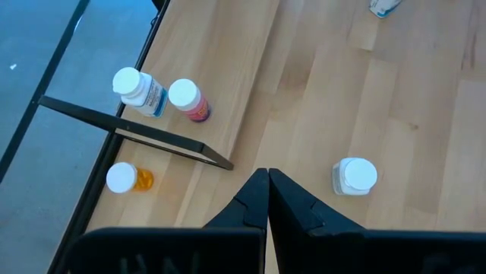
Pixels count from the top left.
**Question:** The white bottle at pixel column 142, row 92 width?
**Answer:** 49 millimeters

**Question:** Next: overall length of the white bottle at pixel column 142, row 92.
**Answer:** 85 millimeters

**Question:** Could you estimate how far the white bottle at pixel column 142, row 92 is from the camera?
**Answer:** 333 millimeters

